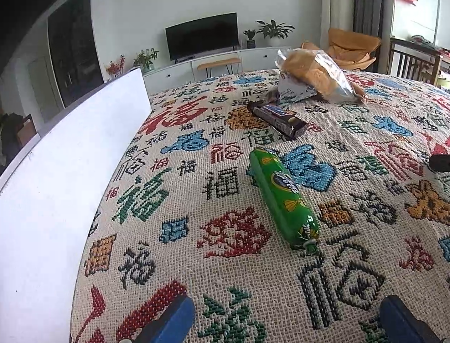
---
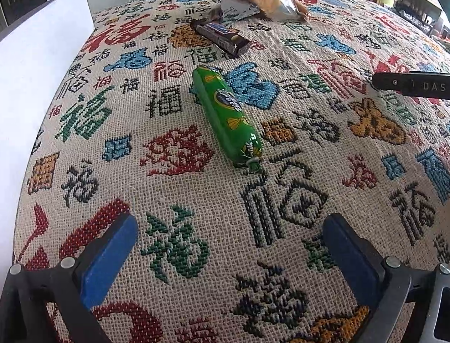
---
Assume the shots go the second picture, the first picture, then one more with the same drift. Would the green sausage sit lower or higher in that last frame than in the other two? Lower.
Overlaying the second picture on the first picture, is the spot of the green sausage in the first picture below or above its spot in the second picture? Below.
